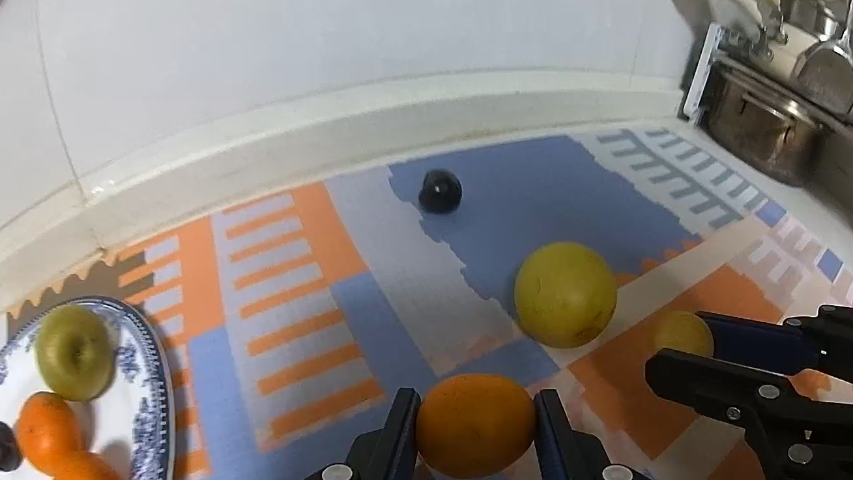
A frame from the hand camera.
The large yellow-green fruit located at 563,294 is approximately 4.9 cm in width.
In camera coordinates, the blue-and-white plate located at 149,377 has a depth of 14.1 cm.
The dark plum located at 440,191 is approximately 2.7 cm in width.
The distance from the camera to the small yellow fruit located at 681,332 is 13.8 cm.
Of the dark plum located at 440,191 and the large yellow-green fruit located at 563,294, the camera is closer to the large yellow-green fruit.
